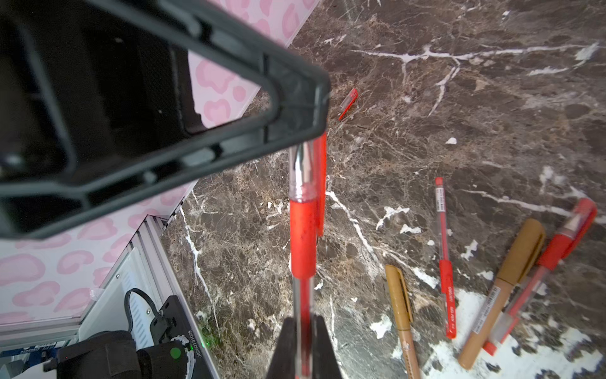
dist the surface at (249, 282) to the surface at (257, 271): 2 cm
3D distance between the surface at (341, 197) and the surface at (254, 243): 16 cm
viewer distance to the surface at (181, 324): 35 cm
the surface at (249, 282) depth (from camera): 32 cm
